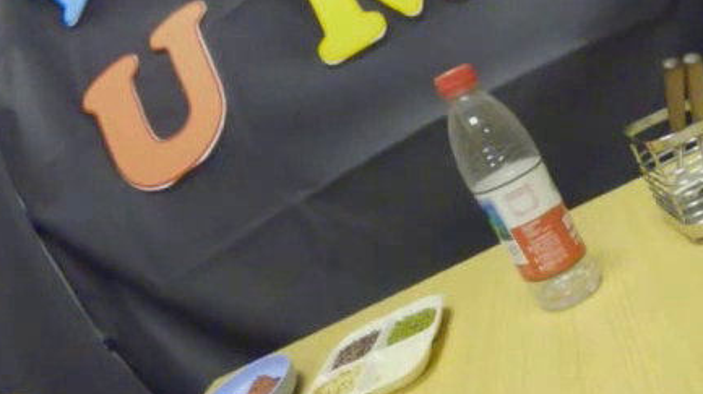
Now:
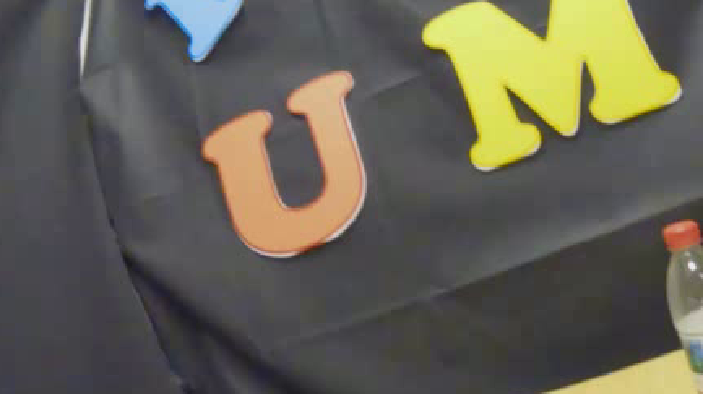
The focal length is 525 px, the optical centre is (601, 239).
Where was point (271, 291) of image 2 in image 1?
[157, 224]
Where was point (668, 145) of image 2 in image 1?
[519, 10]
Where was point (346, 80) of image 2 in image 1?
[199, 8]
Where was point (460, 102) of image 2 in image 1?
[303, 4]
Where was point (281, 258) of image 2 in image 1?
[160, 190]
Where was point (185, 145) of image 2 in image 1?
[69, 105]
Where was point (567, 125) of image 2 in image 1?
[411, 6]
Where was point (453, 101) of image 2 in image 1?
[297, 4]
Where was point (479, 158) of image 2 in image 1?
[327, 53]
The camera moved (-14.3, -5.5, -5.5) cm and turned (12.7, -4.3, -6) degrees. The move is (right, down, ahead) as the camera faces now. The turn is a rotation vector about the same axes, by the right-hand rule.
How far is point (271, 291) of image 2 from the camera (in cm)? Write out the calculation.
Match in image 1: (157, 224)
Lens distortion: too large to triangulate
Depth by eye ≈ 77.0 cm
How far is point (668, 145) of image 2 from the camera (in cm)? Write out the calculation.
Match in image 1: (519, 10)
Lens distortion: too large to triangulate
Depth by eye ≈ 82.3 cm
